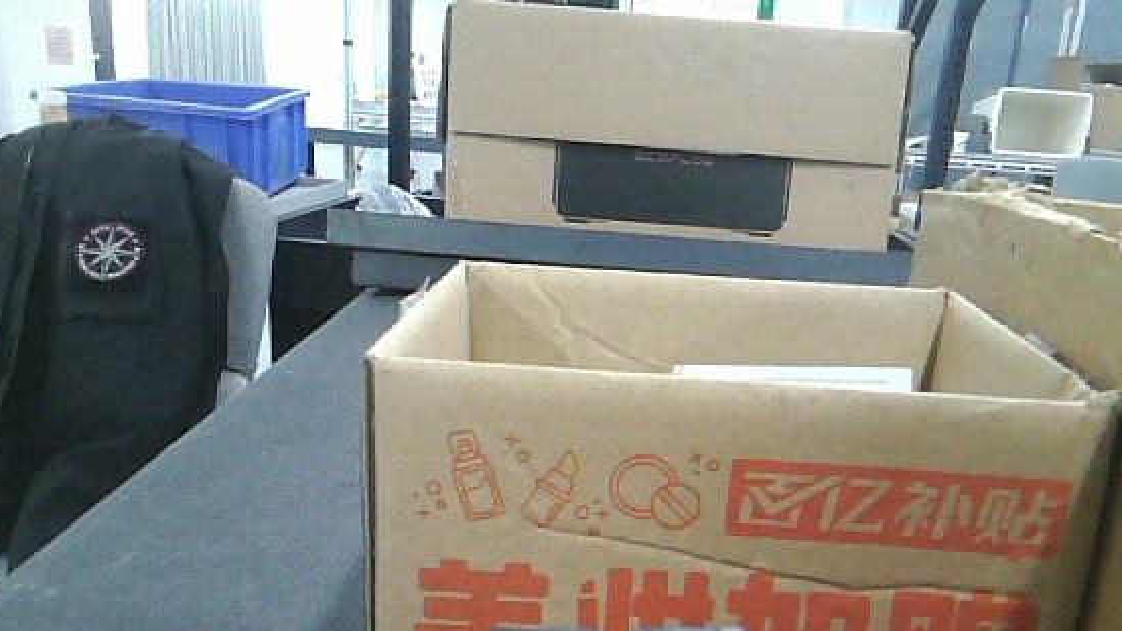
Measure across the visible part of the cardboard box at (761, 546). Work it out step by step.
Physical size ~ 21.1 cm
Edge pixels: (369, 465), (1076, 612)
Apparent size = sqrt((1076 - 369)**2 + (612 - 465)**2) = 722 px
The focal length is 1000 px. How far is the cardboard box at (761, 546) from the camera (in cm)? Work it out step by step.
Distance from the camera = focal length * physical size / apparent size = 1000 * 21.1 / 722 = 29.2 cm
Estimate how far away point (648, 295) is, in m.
0.440
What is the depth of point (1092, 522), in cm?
28.8
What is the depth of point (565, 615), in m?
0.304
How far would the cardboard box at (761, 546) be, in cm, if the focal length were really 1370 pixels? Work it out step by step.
Distance from the camera = focal length * physical size / apparent size = 1370 * 21.1 / 722 = 40.0 cm
